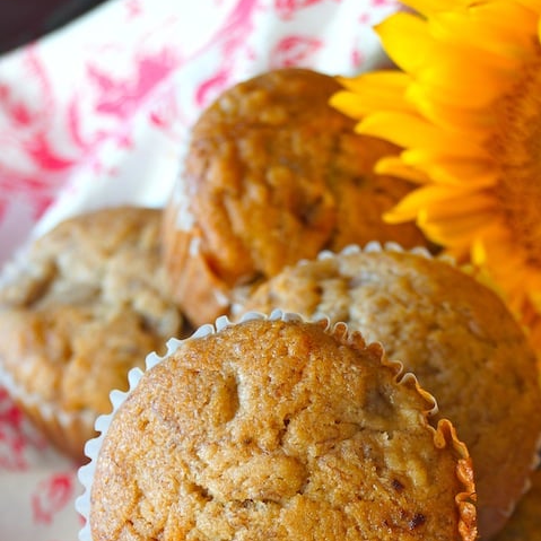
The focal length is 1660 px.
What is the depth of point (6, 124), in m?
0.482
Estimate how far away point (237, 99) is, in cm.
38.5
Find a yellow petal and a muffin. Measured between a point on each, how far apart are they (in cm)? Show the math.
Yellow petal: at (413, 132), depth: about 36.8 cm
Muffin: at (280, 505), depth: about 29.6 cm
Gap across the image: about 8.6 cm
Depth gap = 36.8 - 29.6 = 7.2 cm
Straight-line distance = sqrt(gap across the image^2 + depth gap^2) = sqrt(8.6^2 + 7.2^2) = 11.2 cm
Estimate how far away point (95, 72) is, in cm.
48.0
